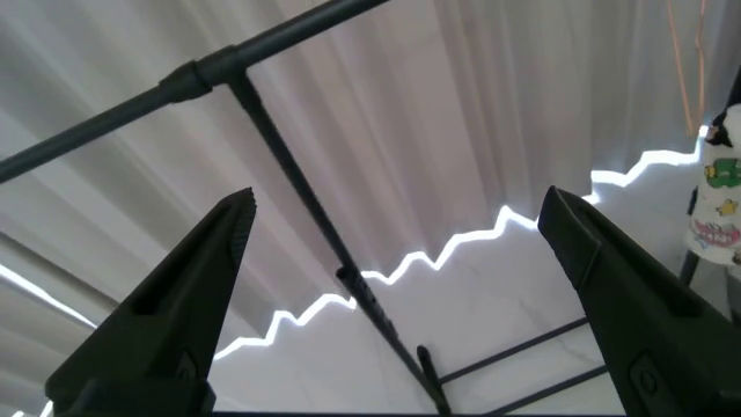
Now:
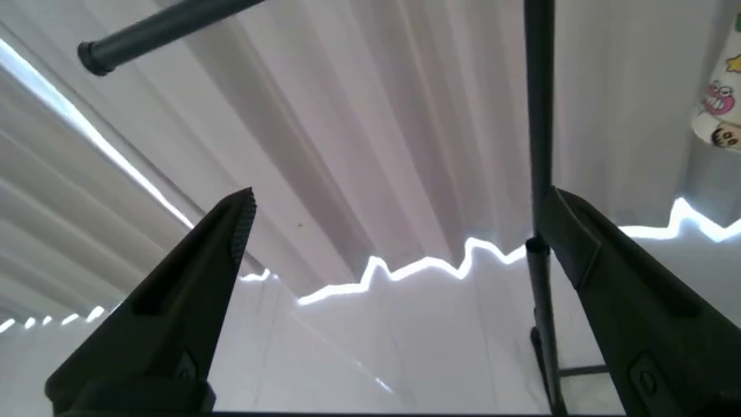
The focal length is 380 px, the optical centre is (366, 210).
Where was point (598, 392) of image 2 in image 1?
[474, 389]
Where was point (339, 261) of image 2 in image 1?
[244, 323]
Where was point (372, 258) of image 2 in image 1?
[276, 313]
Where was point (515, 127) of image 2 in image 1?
[370, 180]
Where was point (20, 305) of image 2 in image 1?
out of view
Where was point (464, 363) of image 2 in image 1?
[366, 390]
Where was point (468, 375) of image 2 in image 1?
[370, 400]
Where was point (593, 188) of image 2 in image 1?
[445, 219]
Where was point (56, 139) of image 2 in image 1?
out of view
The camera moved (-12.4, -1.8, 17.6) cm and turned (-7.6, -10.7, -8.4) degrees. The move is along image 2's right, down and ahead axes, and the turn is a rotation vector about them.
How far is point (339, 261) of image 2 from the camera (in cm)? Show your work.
In image 1: (244, 323)
Lens distortion: small
With the camera's turn undone = (244, 323) rotated by (7.6, 10.7, 8.4) degrees = (310, 254)
Disparity in x = 310 - 339 = -29 px
Pixels from centre = 310 - 366 = -56 px
Depth = (focal length · move right - pixels from centre · move ahead) / disparity = (380 · (-12.4) - (-56) · 17.6) / (-29) = (-4712 - (-985.6)) / (-29) = -3726.4 / (-29) = 128.5 cm
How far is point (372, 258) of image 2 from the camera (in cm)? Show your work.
In image 1: (276, 313)
Lens distortion: small
With the camera's turn undone = (276, 313) rotated by (7.6, 10.7, 8.4) degrees = (340, 250)
Disparity in x = 340 - 372 = -32 px
Pixels from centre = 340 - 366 = -26 px
Depth = (focal length · move right - pixels from centre · move ahead) / disparity = (380 · (-12.4) - (-26) · 17.6) / (-32) = (-4712 - (-457.6)) / (-32) = -4254.4 / (-32) = 132.9 cm
